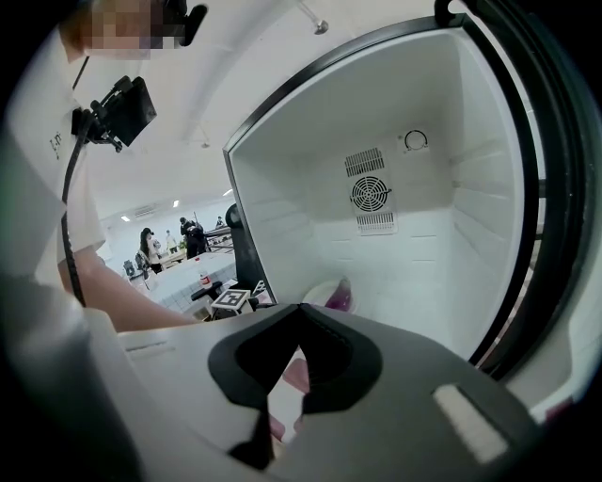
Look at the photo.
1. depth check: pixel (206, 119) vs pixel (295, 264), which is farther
pixel (206, 119)
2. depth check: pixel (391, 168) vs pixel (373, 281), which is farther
pixel (373, 281)
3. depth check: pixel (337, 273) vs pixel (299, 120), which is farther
pixel (337, 273)
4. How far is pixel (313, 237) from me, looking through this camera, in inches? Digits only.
17.8
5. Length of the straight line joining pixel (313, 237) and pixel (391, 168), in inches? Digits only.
11.4
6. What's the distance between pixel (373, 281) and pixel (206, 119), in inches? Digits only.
166.9
